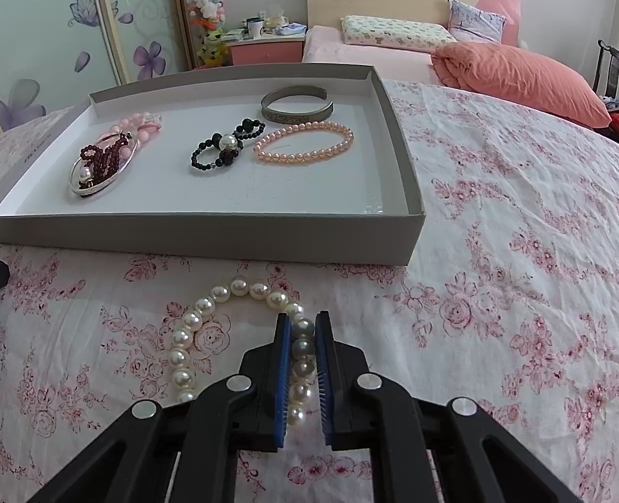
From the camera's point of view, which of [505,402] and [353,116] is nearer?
[505,402]

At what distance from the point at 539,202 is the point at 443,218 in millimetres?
93

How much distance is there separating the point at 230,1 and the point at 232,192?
7.111 feet

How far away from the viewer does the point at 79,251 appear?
0.16m

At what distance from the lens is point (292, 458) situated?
95 mm

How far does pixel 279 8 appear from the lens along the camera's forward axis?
1.54 metres

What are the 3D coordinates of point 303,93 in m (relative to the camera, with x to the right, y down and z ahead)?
(-0.005, -0.149, 0.265)

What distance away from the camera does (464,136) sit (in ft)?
0.75

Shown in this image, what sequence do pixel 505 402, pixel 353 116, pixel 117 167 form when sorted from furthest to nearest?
pixel 353 116, pixel 117 167, pixel 505 402

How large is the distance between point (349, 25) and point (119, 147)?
1.69 m

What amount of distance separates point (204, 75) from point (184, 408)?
0.30 metres

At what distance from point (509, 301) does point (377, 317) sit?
2.87 inches

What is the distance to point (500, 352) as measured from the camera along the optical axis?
0.12m

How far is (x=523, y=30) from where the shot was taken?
1.38 m

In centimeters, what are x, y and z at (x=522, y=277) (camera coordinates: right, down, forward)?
(11.7, 1.5, 13.9)

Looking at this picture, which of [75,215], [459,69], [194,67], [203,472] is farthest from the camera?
[194,67]

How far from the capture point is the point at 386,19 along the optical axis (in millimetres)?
1452

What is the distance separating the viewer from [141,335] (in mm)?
125

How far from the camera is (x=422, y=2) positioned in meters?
1.39

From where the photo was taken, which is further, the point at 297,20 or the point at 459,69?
the point at 297,20

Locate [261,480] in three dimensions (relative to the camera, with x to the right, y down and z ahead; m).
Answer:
(-0.017, 0.084, 0.089)

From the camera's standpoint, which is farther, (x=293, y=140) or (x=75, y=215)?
(x=293, y=140)

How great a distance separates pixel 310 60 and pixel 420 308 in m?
1.39
